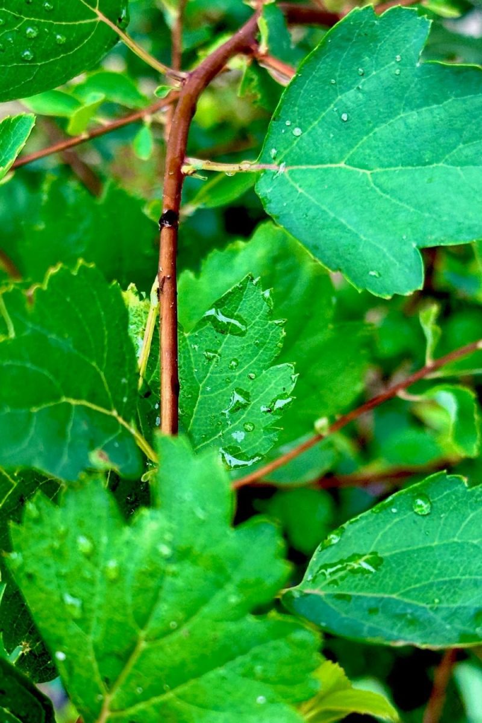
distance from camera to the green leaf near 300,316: 16.4 centimeters.
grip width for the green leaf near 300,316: 3.2 centimeters.
